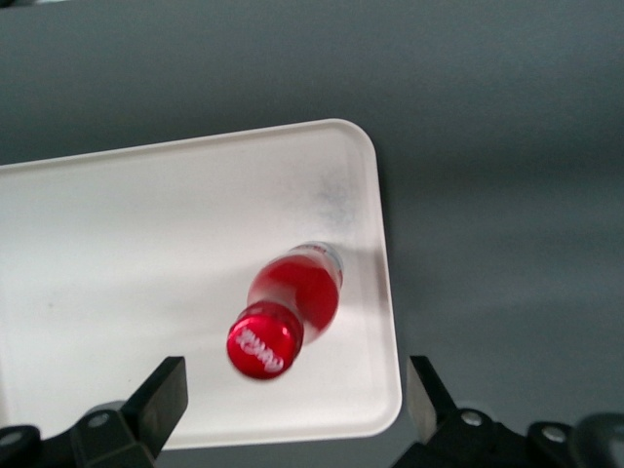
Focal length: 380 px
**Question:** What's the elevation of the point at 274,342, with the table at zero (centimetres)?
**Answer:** Its height is 18.5 cm.

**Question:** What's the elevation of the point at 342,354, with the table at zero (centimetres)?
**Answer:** Its height is 0.0 cm.

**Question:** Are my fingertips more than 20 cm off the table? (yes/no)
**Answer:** no

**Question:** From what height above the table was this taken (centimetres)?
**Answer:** It's 31.7 cm up.

